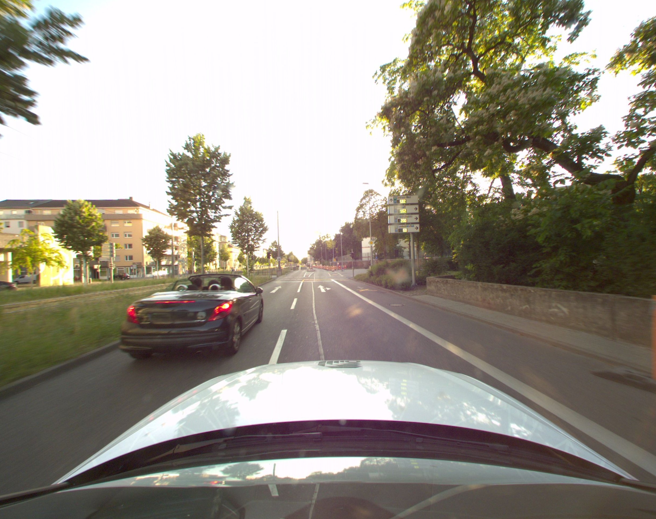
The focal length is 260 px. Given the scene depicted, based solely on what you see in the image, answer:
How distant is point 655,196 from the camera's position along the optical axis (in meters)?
5.00

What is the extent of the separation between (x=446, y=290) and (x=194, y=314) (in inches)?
355

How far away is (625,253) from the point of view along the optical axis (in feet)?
17.9

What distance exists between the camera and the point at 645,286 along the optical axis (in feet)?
17.5

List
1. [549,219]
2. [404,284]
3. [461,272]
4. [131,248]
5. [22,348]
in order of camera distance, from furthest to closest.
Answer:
[131,248] → [404,284] → [461,272] → [549,219] → [22,348]

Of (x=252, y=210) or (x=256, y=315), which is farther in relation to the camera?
(x=252, y=210)

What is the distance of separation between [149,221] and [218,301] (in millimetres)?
76452

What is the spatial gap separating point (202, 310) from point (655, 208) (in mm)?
8717

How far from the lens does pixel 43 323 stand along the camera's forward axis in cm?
694

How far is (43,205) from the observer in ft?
210

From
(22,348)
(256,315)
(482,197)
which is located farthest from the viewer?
(482,197)

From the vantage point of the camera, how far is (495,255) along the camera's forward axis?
8688 millimetres

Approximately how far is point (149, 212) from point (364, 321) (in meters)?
79.7

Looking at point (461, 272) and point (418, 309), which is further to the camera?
point (461, 272)

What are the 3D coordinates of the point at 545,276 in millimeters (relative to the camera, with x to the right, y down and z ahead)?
(6099, 473, 7088)

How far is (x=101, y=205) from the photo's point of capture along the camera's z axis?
65.3m

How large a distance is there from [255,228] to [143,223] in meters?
56.6

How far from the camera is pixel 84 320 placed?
6.71 m

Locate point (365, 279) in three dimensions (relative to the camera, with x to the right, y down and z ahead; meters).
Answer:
(3.30, 1.71, 22.43)

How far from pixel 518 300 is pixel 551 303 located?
892mm

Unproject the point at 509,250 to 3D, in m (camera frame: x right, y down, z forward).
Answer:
(6.29, -0.29, 8.79)

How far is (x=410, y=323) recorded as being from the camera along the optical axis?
21.4 ft
